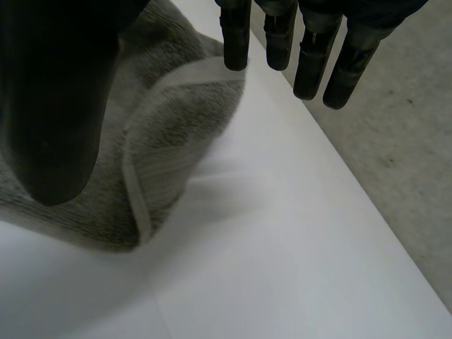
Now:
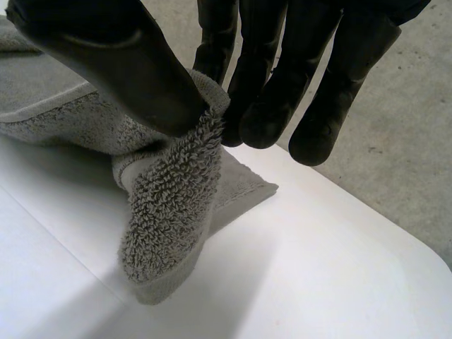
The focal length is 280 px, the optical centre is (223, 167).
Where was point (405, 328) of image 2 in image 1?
out of view
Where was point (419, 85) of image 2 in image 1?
out of view
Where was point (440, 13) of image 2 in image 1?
out of view
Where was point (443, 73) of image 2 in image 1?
out of view
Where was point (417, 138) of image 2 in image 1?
out of view
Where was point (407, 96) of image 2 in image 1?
out of view
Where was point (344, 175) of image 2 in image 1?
[432, 237]
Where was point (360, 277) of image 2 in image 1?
out of view
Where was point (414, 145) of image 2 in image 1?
out of view
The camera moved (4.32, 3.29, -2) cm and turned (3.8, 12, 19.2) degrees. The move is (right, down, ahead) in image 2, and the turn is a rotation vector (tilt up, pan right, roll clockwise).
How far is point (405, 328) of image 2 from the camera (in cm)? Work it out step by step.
Same point in image 1: out of view, so can't triangulate
Depth by eye ≈ 34.5 cm
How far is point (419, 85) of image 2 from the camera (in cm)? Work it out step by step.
Same point in image 1: out of view, so can't triangulate
Depth by eye ≈ 52.1 cm
